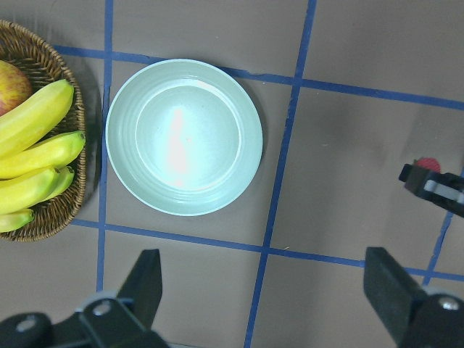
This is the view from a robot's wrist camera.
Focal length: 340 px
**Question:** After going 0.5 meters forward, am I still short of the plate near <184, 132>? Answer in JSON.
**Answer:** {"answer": false}

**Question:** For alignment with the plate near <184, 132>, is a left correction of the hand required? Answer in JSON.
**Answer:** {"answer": true}

